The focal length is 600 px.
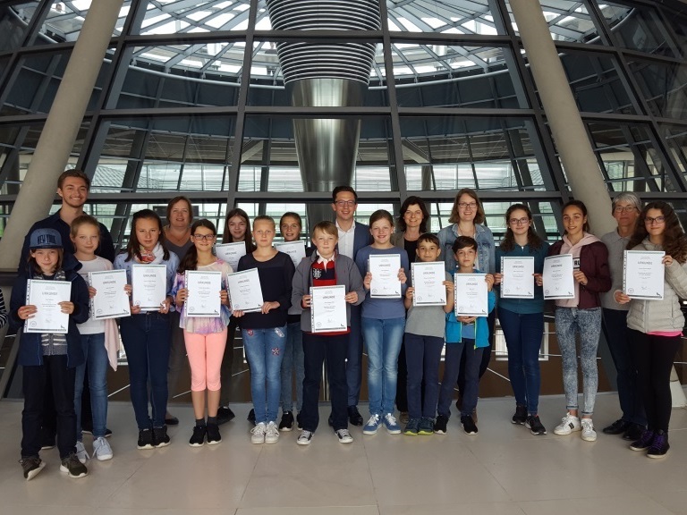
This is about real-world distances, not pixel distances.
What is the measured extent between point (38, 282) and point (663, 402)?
4.94 metres

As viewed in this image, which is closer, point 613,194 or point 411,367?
point 411,367

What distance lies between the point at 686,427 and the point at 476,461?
224 cm

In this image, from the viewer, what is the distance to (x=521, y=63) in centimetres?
858

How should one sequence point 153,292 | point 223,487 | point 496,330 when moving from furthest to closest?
point 496,330, point 153,292, point 223,487

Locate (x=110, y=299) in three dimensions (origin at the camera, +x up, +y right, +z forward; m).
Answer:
(-0.33, -1.87, 4.86)

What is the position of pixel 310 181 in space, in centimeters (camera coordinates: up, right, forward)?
(107, -46, 849)

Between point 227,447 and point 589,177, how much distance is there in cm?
505

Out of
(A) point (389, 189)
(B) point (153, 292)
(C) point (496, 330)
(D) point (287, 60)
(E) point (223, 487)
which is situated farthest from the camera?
(C) point (496, 330)

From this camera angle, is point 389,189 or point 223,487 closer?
point 223,487

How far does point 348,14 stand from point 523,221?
5.02 metres

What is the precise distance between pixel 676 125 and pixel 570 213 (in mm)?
4681

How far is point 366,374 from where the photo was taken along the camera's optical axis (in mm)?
9322

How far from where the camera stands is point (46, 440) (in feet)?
16.6

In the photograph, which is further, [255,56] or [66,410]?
[255,56]

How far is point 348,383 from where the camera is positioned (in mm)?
5719

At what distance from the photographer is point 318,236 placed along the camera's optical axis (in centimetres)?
517

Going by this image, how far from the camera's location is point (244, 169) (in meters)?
7.64

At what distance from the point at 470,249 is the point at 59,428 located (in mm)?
3642

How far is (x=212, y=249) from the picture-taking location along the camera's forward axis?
5.60 meters

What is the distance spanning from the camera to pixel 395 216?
7.50 m

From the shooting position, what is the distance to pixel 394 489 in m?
4.11

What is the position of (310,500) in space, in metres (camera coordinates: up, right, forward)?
(-1.60, -0.21, 3.95)
